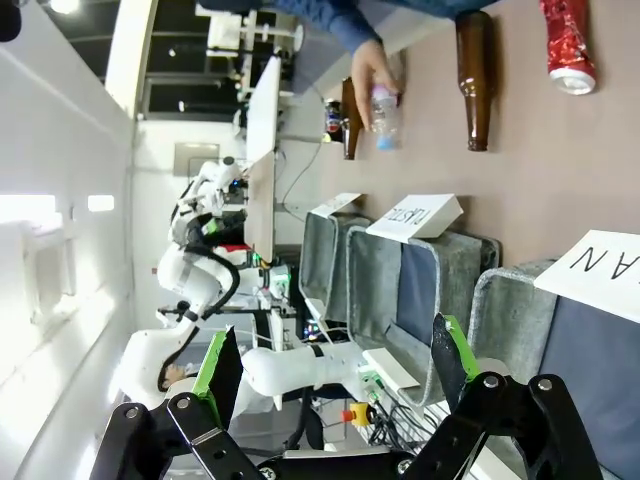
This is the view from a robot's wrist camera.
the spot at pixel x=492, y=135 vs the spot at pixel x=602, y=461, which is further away the spot at pixel x=492, y=135
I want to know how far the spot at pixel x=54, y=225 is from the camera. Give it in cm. 253 cm
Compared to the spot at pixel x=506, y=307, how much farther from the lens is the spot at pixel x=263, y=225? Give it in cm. 179 cm
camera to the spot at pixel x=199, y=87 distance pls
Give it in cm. 508 cm
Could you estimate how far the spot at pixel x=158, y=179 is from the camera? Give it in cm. 530 cm
